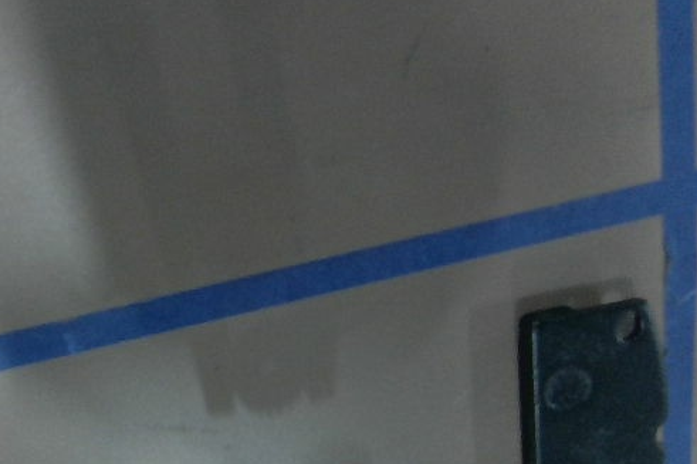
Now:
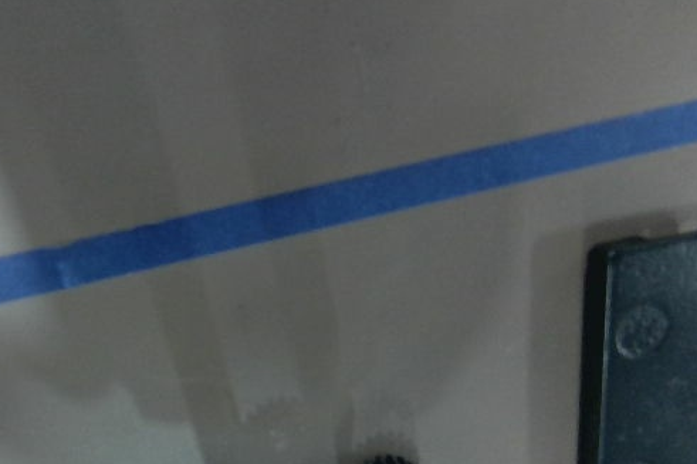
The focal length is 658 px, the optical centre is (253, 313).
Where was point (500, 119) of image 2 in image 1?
[434, 212]
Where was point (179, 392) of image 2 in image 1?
[166, 438]
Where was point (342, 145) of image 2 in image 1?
[299, 236]
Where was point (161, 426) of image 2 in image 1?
out of view
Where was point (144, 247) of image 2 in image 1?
[135, 321]
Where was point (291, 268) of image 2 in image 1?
[259, 336]
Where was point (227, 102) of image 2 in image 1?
[202, 205]
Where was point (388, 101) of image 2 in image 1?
[336, 200]
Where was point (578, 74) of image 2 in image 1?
[501, 173]
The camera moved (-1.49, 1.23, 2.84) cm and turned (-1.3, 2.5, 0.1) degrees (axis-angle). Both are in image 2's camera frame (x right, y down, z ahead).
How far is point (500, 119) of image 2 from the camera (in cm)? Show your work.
In image 1: (434, 212)
Lens distortion: small
Without the rotation = (434, 212) rotated by (1.3, -2.5, -0.1) degrees = (404, 198)
Parallax in x = 404 - 500 = -96 px
Pixels from centre = 404 - 253 = 151 px
Depth = (focal length · move right - pixels from centre · move ahead) / parallax = (658 · (-1.49) - 151 · 2.84) / (-96) = (-980.42 - 428.84) / (-96) = -1409.26 / (-96) = 14.7 cm
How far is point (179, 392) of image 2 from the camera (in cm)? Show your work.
In image 1: (166, 438)
Lens distortion: small
Without the rotation = (166, 438) rotated by (1.3, -2.5, -0.1) degrees = (137, 424)
Parallax in x = 137 - 179 = -42 px
Pixels from centre = 137 - 253 = -116 px
Depth = (focal length · move right - pixels from centre · move ahead) / parallax = (658 · (-1.49) - (-116) · 2.84) / (-42) = (-980.42 - (-329.44)) / (-42) = -650.98 / (-42) = 15.5 cm
